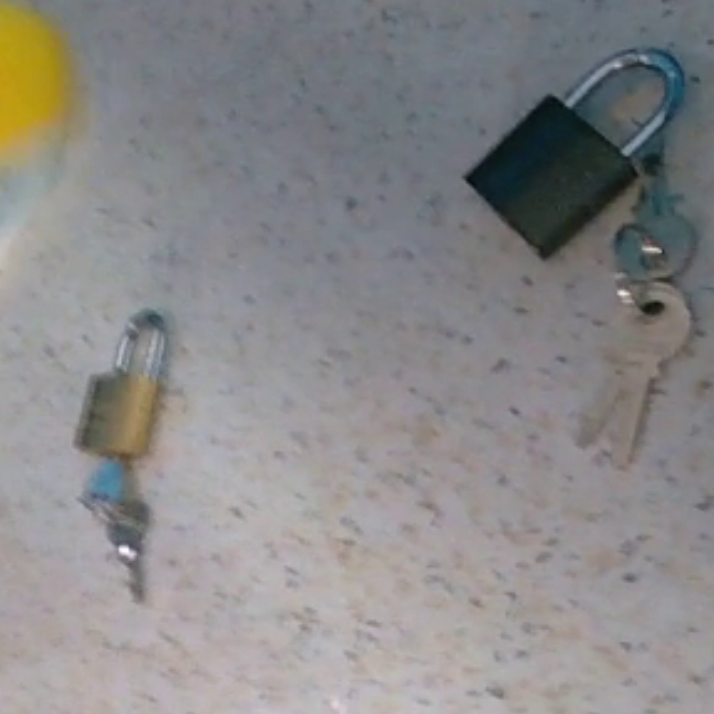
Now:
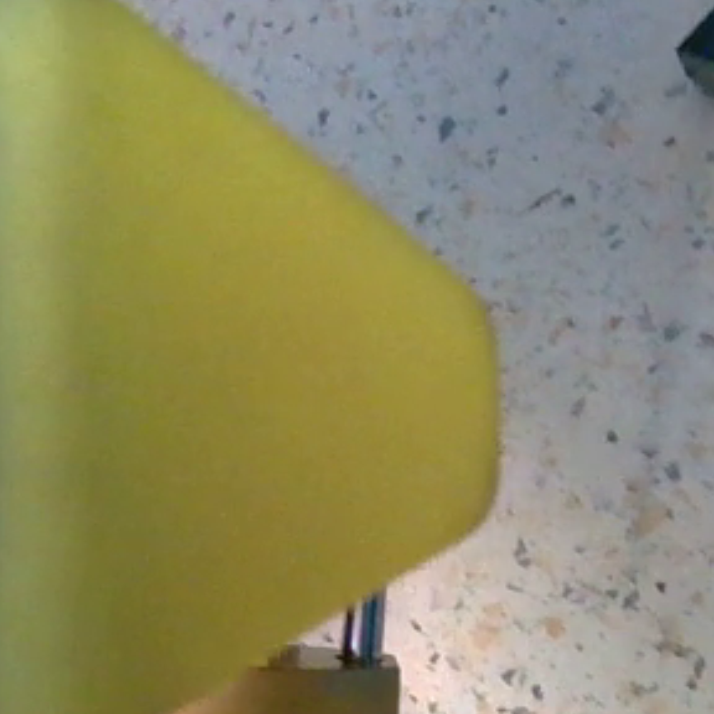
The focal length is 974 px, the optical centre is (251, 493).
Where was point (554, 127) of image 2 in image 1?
[407, 211]
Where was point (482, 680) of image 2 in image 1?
[331, 525]
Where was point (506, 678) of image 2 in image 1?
[344, 523]
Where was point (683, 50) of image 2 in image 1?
[465, 178]
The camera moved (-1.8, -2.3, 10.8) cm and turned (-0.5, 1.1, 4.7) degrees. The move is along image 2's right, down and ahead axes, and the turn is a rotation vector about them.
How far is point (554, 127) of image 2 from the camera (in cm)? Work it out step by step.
In image 1: (407, 211)
Lens distortion: small
Without the rotation = (407, 211) rotated by (0.5, -1.1, -4.7) degrees = (364, 191)
Disparity in x = 364 - 554 = -190 px
Pixels from centre = 364 - 251 = 113 px
Depth = (focal length · move right - pixels from centre · move ahead) / disparity = (974 · (-1.8) - 113 · 10.8) / (-190) = (-1753.2 - 1220.4) / (-190) = -2973.6 / (-190) = 15.7 cm
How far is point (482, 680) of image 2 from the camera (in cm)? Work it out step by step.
In image 1: (331, 525)
Lens distortion: small
Without the rotation = (331, 525) rotated by (0.5, -1.1, -4.7) degrees = (314, 511)
Disparity in y = 511 - 680 = -169 px
Pixels from centre = 511 - 493 = 18 px
Depth = (focal length · move down - pixels from centre · move ahead) / disparity = (974 · (-2.3) - 18 · 10.8) / (-169) = (-2240.2 - 194.4) / (-169) = -2434.6 / (-169) = 14.4 cm
